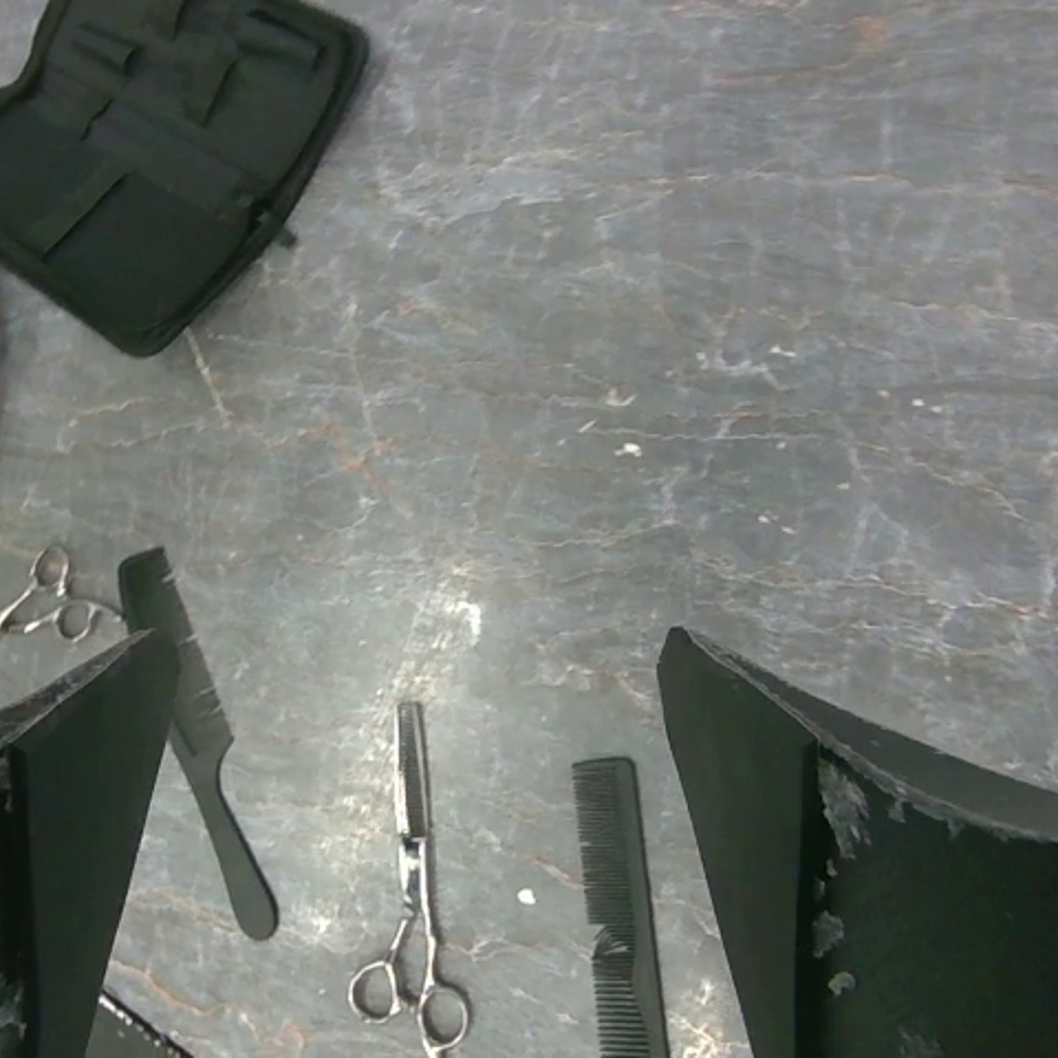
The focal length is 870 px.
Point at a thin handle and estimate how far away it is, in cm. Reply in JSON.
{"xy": [252, 904], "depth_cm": 41.5}
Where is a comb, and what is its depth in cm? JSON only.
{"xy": [605, 783], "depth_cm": 37.2}
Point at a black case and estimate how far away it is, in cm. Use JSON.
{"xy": [155, 142], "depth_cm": 48.8}
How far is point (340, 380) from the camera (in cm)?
44.0
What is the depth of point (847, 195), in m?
0.374
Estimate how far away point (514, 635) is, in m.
0.394
